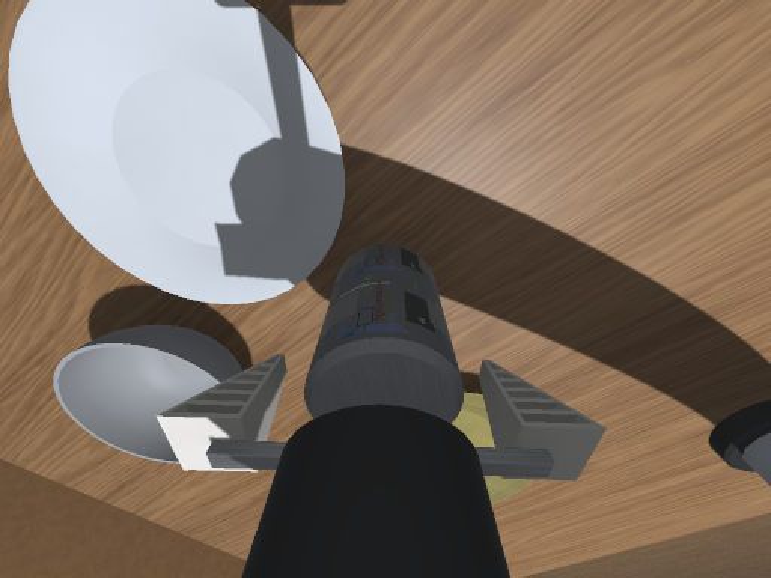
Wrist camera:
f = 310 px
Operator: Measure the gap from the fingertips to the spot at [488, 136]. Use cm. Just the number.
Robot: 14.6
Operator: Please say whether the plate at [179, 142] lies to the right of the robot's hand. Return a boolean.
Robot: false
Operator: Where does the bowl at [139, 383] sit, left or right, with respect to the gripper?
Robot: left
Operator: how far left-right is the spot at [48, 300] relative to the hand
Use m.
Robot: 0.266 to the left
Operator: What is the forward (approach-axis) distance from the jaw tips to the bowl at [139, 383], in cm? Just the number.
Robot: 7.3
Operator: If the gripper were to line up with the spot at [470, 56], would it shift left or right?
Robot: right
